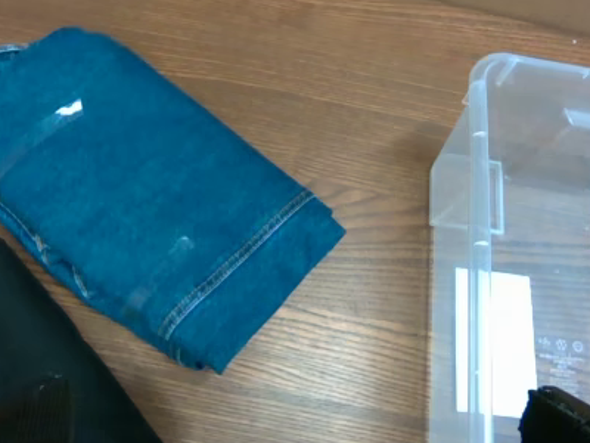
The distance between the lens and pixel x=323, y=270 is 42.6 centimeters.
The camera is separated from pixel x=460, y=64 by 52.1 centimeters.
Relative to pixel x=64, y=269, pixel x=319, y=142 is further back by 9.0 centimeters.
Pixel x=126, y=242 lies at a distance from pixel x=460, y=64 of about 39.4 centimeters.
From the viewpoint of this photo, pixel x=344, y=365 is 39.8 centimeters away.
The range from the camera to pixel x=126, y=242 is 36.0 centimeters.
